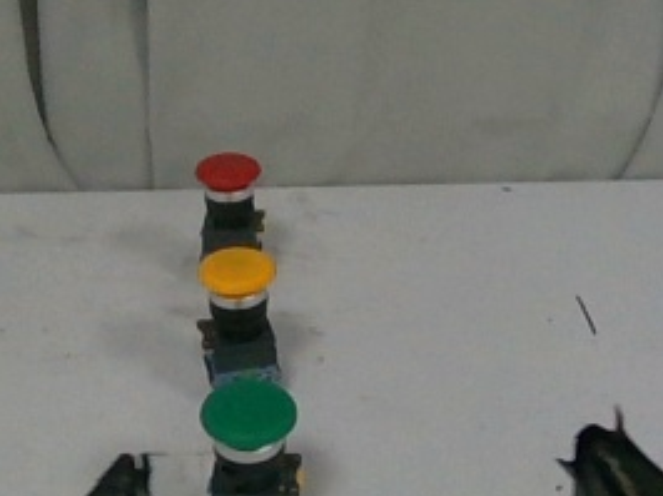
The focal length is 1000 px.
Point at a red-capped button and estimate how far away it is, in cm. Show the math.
Position in the image: (228, 170)
Endpoints: (195, 173), (260, 173)
Span in the image = 260 − 195 = 65 px
Actual span ≈ 3.8 cm
Depth = focal length × actual span ÷ span in the image = 1000 × 3.8 ÷ 65 = 58.5 cm
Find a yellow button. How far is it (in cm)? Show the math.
Position in the image: (233, 270)
Endpoints: (200, 272), (275, 272)
Span in the image = 275 − 200 = 75 px
Actual span ≈ 3.6 cm
Depth = focal length × actual span ÷ span in the image = 1000 × 3.6 ÷ 75 = 48.0 cm
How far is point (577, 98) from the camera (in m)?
0.663
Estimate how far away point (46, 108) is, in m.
0.673
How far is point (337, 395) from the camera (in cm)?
52.1
